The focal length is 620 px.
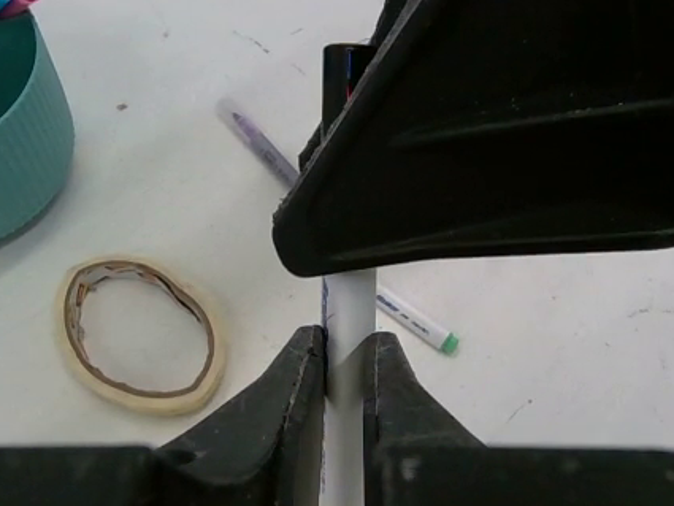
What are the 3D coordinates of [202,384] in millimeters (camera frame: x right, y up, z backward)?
(-72, -71, -337)

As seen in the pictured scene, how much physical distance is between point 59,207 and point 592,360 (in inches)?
13.57

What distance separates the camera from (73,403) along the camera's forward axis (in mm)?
340

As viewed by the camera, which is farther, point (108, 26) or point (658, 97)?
point (108, 26)

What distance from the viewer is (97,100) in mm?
438

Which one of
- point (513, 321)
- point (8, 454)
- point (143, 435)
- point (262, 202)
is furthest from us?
point (262, 202)

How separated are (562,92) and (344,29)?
416mm

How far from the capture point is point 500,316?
386 mm

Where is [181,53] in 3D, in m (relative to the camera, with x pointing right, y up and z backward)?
(-0.113, 0.146, -0.466)

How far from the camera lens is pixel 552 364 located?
37.3cm

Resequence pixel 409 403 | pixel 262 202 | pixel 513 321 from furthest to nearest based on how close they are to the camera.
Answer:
pixel 262 202, pixel 513 321, pixel 409 403

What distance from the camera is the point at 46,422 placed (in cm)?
33.3

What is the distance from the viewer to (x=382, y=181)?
0.12 m

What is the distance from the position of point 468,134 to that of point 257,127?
0.34 meters

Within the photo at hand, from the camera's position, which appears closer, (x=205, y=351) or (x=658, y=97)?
(x=658, y=97)

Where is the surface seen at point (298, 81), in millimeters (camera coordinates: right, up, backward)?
(-27, 125, -463)

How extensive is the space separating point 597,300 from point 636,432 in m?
0.09

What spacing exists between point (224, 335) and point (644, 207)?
0.29m

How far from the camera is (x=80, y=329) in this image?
1.175 ft

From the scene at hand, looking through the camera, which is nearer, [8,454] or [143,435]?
[8,454]

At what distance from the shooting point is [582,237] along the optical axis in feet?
0.36

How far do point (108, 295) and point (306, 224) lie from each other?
27.8 cm

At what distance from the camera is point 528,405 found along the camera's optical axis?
14.14 inches
